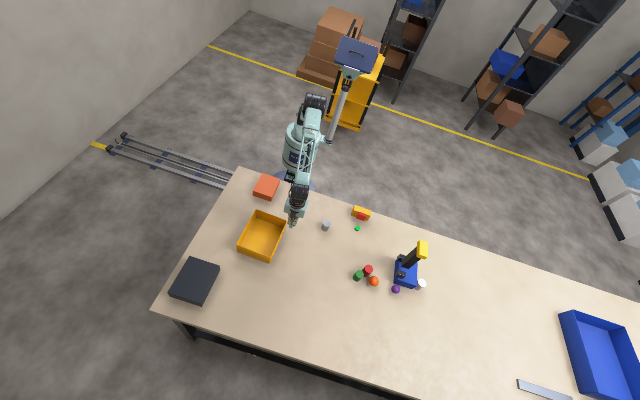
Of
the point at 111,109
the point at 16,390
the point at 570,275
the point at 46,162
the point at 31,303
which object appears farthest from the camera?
the point at 570,275

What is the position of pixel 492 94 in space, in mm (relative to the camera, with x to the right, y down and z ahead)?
(2568, -1571, 4202)

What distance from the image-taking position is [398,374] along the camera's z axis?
1.53 metres

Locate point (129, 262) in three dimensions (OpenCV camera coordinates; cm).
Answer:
(-161.5, 53.0, 239.3)

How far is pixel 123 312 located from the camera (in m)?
2.17

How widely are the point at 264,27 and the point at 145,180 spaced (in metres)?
3.95

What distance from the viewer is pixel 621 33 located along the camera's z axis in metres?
4.48

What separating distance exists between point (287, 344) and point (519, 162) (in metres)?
4.75

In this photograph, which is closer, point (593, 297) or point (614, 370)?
point (614, 370)

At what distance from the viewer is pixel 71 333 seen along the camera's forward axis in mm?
2031

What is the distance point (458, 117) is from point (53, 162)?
553.4cm

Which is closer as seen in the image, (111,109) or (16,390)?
(16,390)

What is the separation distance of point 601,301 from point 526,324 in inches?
31.17

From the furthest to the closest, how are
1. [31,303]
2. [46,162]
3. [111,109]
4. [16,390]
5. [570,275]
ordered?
[570,275] > [111,109] > [46,162] > [31,303] > [16,390]

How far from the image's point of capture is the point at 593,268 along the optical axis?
3.53 meters

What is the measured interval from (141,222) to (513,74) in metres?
5.23

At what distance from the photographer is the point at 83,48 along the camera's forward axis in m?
2.56

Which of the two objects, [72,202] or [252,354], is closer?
[252,354]

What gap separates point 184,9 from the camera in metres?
3.71

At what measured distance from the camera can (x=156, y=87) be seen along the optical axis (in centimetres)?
369.1

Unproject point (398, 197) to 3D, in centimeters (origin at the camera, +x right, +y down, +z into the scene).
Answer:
(97.6, -3.1, 351.0)

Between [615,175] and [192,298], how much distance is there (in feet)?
19.55

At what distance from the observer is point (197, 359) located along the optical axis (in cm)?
210.4
